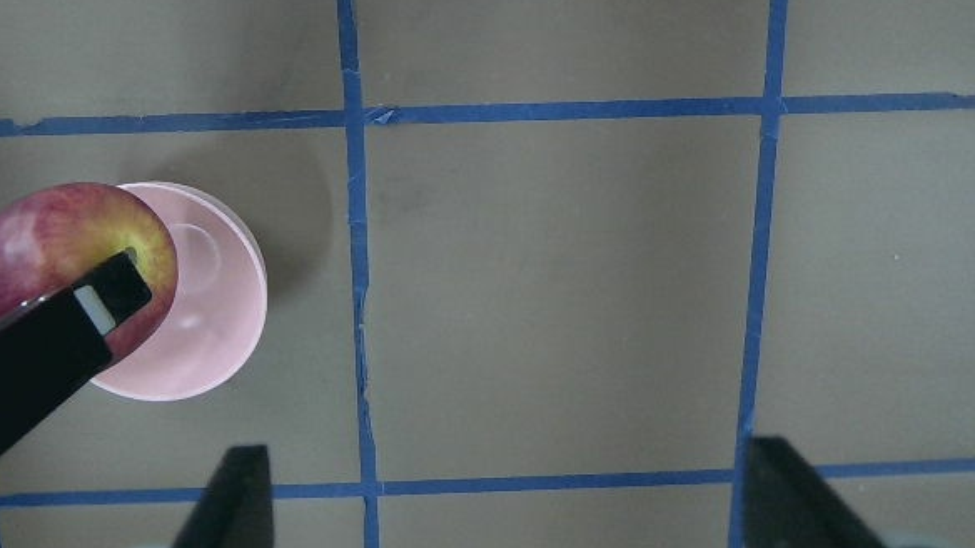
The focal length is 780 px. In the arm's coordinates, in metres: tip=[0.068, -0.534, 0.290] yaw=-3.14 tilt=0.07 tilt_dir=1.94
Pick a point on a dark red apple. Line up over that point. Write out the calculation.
Dark red apple: pixel (60, 231)
Where the gripper would land: (455, 195)
Error right in the image: about -0.153 m
Error up in the image: about 0.019 m, ignoring height (the point only appears below the landing spot because of the viewpoint)
Image right, in the arm's axes = (cos(yaw), sin(yaw)) = (cos(-3.14), sin(-3.14)) = (-1.000, -0.002)
Image up, in the arm's axes = (-sin(yaw), cos(yaw)) = (0.002, -1.000)
Move = error right * image right + error up * image up = -0.153 * (-1.000, -0.002) + 0.019 * (0.002, -1.000) = (0.153, -0.019) m
Target = tip + move = (0.068, -0.534) + (0.153, -0.019) = (0.221, -0.553) m
Distance to move = sqrt(0.153^2 + (-0.019)^2) = 0.154 m
Lined up already (within 0.02 m)? 0.154 >= 0.02, so no
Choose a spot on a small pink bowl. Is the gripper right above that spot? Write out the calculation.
Small pink bowl: pixel (209, 334)
Where the gripper would land: (455, 195)
Error right in the image: about -0.145 m
Error up in the image: about -0.078 m
Image right, in the arm's axes = (cos(yaw), sin(yaw)) = (cos(-3.14), sin(-3.14)) = (-1.000, -0.002)
Image up, in the arm's axes = (-sin(yaw), cos(yaw)) = (0.002, -1.000)
Move = error right * image right + error up * image up = -0.145 * (-1.000, -0.002) + (-0.078) * (0.002, -1.000) = (0.145, 0.078) m
Target = tip + move = (0.068, -0.534) + (0.145, 0.078) = (0.213, -0.456) m
Distance to move = sqrt(0.145^2 + 0.078^2) = 0.165 m
Lined up (within 0.02 m)? 0.165 >= 0.02, so no
